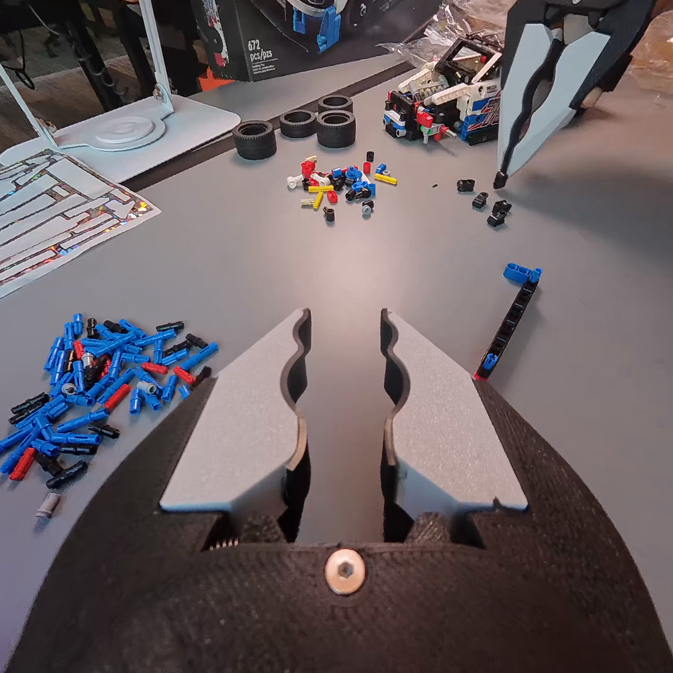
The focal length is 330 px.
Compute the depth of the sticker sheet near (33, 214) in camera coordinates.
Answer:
30.9 centimetres
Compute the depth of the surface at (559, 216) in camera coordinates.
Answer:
28.0 centimetres
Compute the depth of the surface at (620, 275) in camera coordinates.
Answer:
23.4 centimetres
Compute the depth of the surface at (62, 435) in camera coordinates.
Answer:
17.6 centimetres
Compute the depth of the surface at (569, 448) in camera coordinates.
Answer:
16.4 centimetres
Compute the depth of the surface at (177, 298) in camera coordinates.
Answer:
24.1 centimetres
